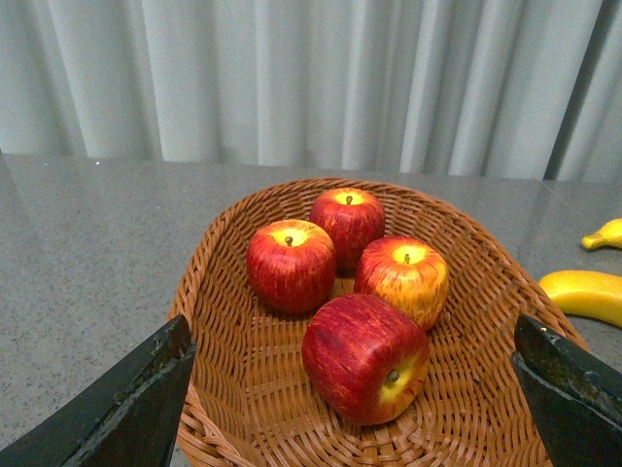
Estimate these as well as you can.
The width of the tipped-over apple at (364, 355) is 3.0 inches.
